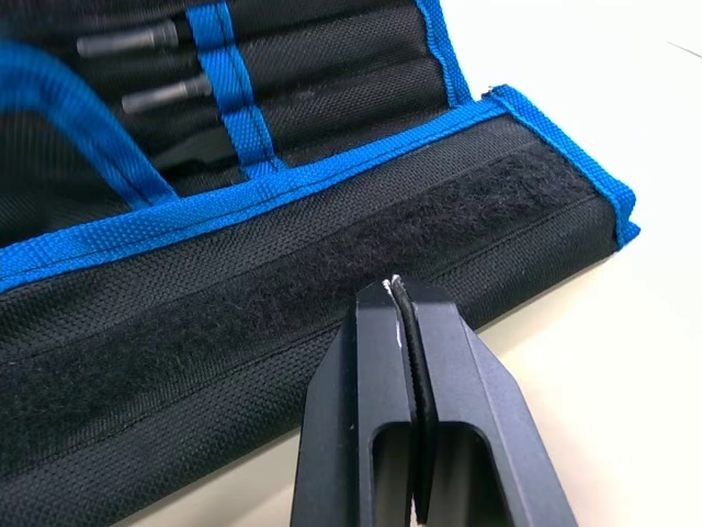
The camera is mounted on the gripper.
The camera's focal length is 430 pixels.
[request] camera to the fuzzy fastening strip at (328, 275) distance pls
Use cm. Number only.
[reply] 10.6
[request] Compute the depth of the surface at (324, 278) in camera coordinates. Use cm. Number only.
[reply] 10.6
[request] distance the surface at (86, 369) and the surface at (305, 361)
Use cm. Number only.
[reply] 4.8
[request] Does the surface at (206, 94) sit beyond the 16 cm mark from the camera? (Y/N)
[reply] N.
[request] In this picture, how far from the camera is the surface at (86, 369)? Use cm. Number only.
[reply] 9.2
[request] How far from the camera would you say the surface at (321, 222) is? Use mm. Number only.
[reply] 113
